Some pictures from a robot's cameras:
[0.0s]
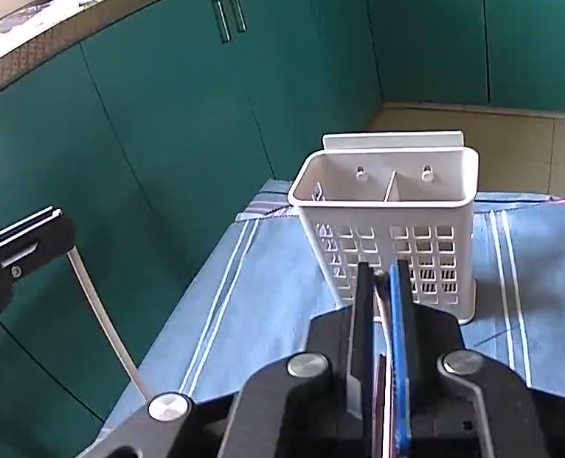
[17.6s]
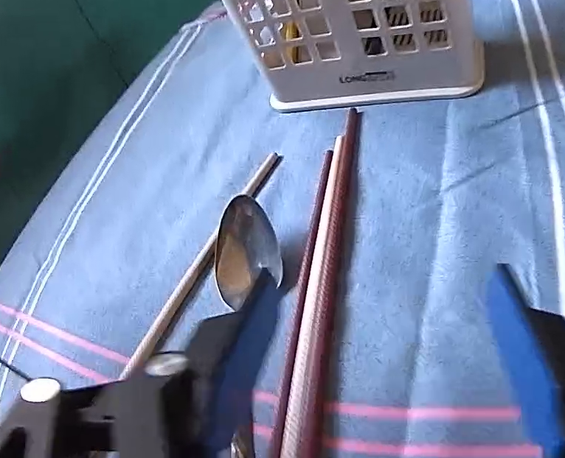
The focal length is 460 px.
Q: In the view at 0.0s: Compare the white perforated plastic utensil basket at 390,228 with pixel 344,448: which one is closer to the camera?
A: pixel 344,448
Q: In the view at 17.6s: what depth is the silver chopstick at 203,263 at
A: 23.6 centimetres
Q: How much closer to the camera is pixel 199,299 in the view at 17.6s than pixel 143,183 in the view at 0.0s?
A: 61.5 centimetres
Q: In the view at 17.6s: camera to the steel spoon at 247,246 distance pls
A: 21.1 centimetres
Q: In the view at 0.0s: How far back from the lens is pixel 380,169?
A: 38.9 centimetres
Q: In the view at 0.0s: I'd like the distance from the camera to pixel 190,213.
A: 96.4 centimetres
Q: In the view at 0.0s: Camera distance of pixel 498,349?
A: 37.1 centimetres
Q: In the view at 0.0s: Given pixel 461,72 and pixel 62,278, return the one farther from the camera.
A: pixel 461,72
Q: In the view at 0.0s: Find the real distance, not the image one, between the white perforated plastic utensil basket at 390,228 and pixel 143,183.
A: 61.3 centimetres
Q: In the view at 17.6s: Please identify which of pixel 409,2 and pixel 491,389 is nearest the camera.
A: pixel 491,389
